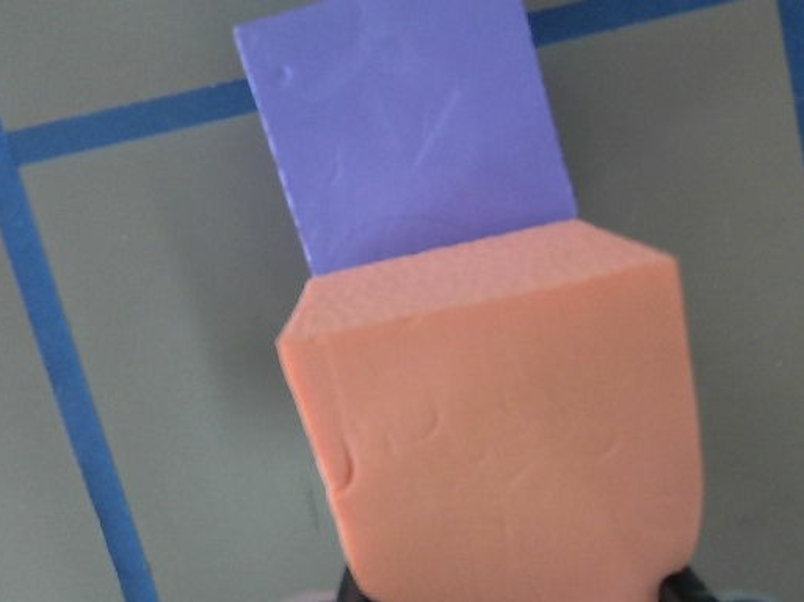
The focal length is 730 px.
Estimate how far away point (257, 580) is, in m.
0.231
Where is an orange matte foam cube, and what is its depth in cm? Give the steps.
Pixel: (494, 391)
Endpoints: (328, 491), (693, 396)
Size in pixels = sqrt((693 - 328)^2 + (491 - 396)^2) = 377 px
True size ≈ 6.0 cm
Depth = focal length * true size / size in pixels = 730 * 6.0 / 377 = 11.6 cm
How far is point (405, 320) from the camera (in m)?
0.110
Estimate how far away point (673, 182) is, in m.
0.226
